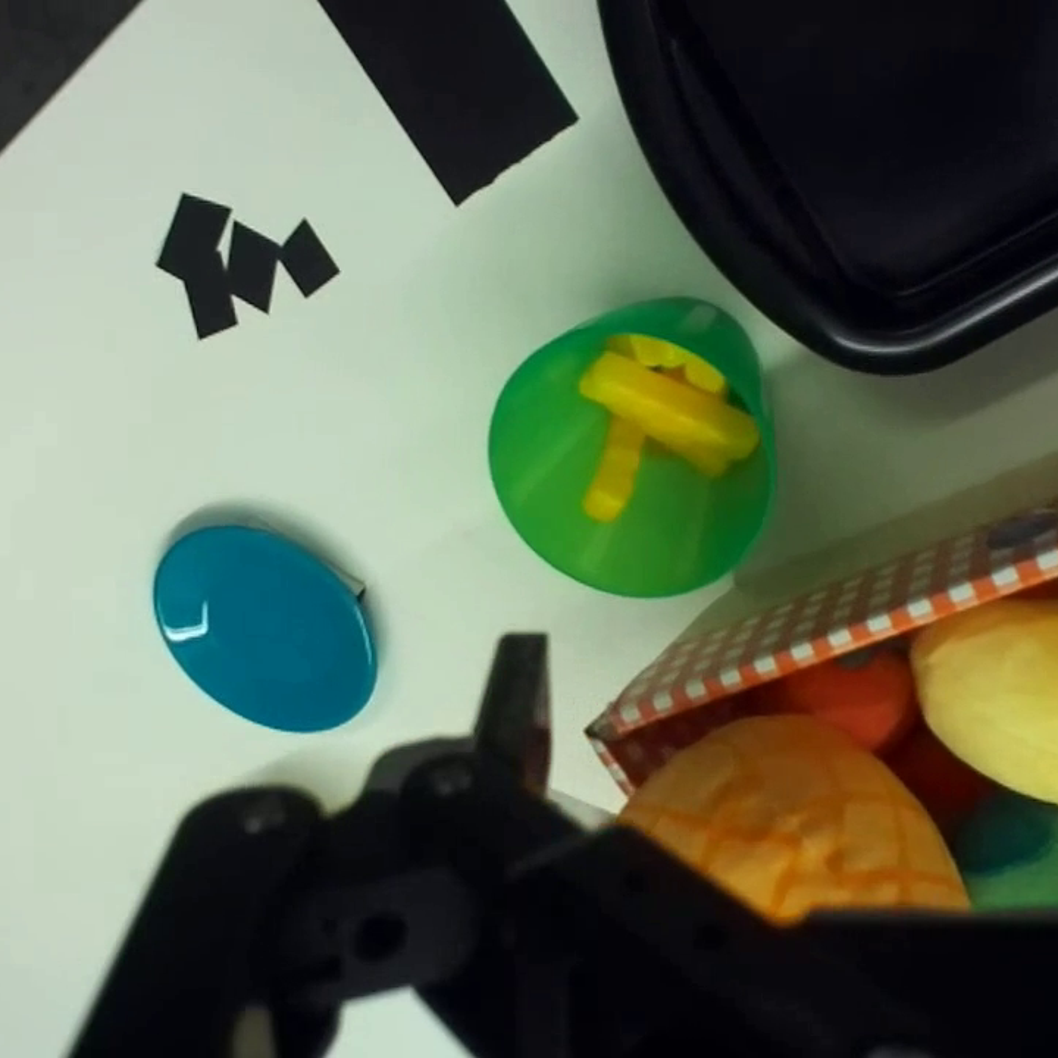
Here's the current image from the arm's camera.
Input: If you reflected this image in a mirror held along its bottom edge, would the reflection show the green cup to the right or left of the blue lid?
Output: right
Input: To tow the blue lid farther from the green cup, which way should the robot drag it, left or right?
Output: left
